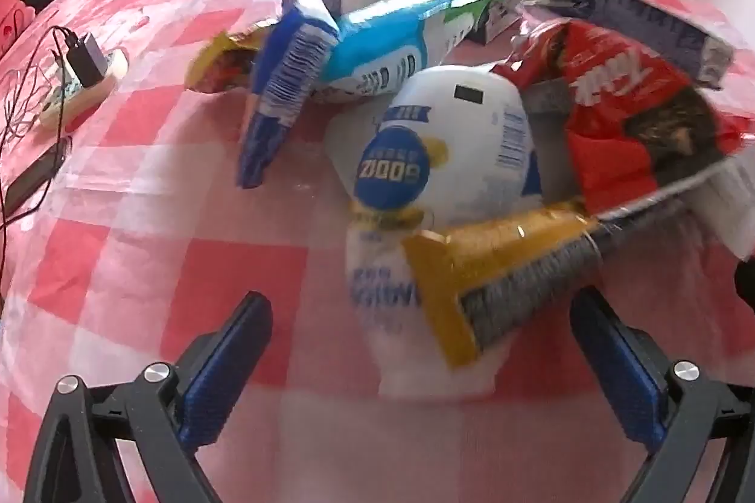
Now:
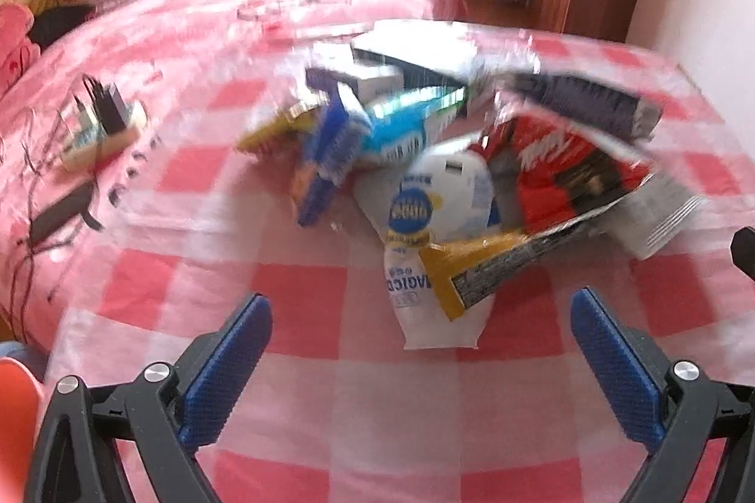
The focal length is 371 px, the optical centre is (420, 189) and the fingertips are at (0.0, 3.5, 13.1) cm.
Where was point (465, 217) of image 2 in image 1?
[486, 179]
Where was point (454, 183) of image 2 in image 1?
[469, 120]
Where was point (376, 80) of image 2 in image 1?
out of view
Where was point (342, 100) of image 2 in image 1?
[300, 1]
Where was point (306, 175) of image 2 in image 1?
[249, 113]
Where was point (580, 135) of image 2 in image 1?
[663, 62]
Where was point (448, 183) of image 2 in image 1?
[458, 120]
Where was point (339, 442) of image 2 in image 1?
out of view
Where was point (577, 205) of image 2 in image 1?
[660, 170]
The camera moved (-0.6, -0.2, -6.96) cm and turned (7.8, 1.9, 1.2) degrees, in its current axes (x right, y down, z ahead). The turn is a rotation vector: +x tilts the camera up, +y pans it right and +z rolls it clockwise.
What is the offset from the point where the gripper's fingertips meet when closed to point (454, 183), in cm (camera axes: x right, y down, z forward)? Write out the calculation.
In image 1: (469, 120)
Lens distortion: small
Without the rotation = (469, 120) rotated by (-7.8, -1.9, -1.2) degrees = (455, 171)
Shift in y = 171 − 183 = -12 px
Pixels from centre = 171 − 189 = -18 px
Depth = (focal length × move down − pixels from centre × move ahead) / shift = (371 × (-0.2) − (-18) × (-6.96)) / (-12) = (-74.2 − 125.28) / (-12) = -199.48 / (-12) = 16.6 cm
Right of the camera = (x − centre x) × depth / focal length = (454 − 420) × 16.6 / 371 = 1.5 cm
Down from the camera = (y − centre y) × depth / focal length = (183 − 189) × 16.6 / 371 = -0.3 cm
From the fingertips = (right, down, depth) − fingertips = (1.5, -0.3, 16.6) − (0.0, 3.5, 13.1) = (1.5, -3.8, 3.5) cm
Between the fingers? no
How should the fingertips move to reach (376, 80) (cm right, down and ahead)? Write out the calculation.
In image 1: out of view, so can't triangulate
Estimated depth ≈ 27.5 cm
Right of the camera ≈ -3.3 cm
Down from the camera ≈ -8.3 cm
From the fingertips = (right, down, depth) − fingertips = (-3.3, -8.3, 27.5) − (0.0, 3.5, 13.1) = (-3.3, -11.8, 14.4) cm
Between the fingers? no
